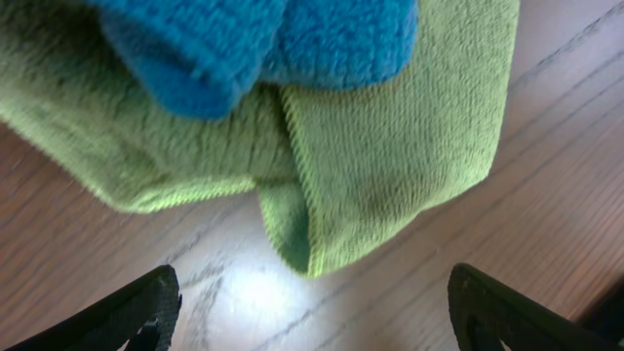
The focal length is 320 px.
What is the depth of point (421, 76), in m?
0.107
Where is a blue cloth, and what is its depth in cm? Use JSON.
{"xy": [198, 47], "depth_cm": 6.0}
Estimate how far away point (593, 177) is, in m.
0.185
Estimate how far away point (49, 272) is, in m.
0.129
